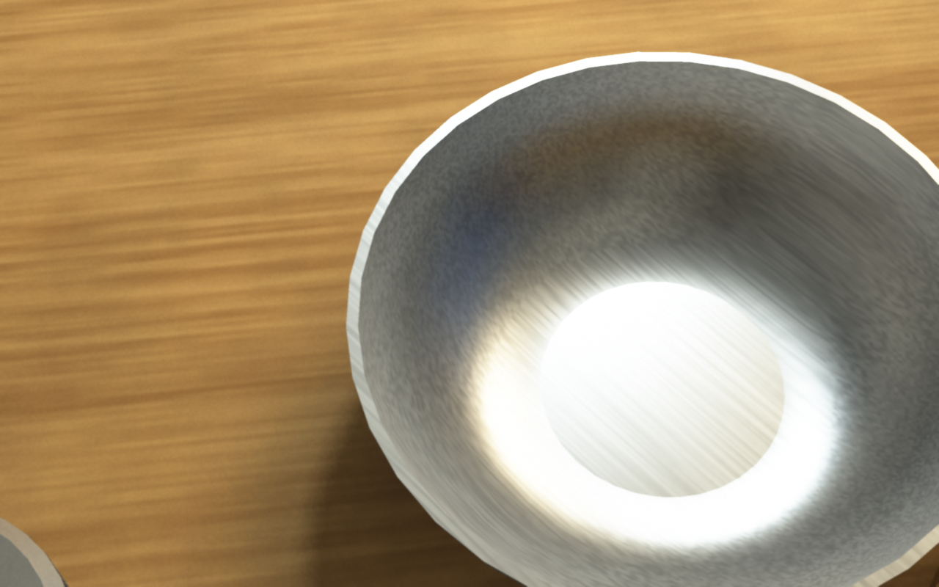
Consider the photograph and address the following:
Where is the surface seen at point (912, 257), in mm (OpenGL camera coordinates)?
(122, 10, -399)

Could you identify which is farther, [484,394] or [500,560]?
[484,394]

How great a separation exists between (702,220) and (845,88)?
7.8 cm

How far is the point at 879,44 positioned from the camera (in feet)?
1.560

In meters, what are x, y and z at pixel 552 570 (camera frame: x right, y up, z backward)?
(0.021, -0.068, -0.357)

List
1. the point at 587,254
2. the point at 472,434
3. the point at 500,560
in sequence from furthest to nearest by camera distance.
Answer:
the point at 587,254, the point at 472,434, the point at 500,560

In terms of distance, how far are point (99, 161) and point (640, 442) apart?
0.627 ft

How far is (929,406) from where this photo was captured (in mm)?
381

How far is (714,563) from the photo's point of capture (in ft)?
1.215

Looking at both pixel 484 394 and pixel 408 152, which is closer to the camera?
pixel 484 394

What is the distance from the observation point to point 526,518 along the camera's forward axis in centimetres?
37.6

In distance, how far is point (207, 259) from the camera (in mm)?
434

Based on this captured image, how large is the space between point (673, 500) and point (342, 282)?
11.7 centimetres

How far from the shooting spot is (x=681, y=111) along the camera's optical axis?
42.2 cm

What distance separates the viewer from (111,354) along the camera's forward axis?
417 mm

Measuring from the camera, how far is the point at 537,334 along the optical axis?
0.414 meters

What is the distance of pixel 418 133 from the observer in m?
0.458

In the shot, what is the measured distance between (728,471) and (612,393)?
3.9 cm

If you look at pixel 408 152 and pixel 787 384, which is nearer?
pixel 787 384

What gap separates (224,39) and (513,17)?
9.6 centimetres

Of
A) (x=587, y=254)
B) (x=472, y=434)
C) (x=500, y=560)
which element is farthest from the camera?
(x=587, y=254)

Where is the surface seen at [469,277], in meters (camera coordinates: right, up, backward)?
(0.000, 0.004, -0.412)

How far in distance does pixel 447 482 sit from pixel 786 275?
0.401ft
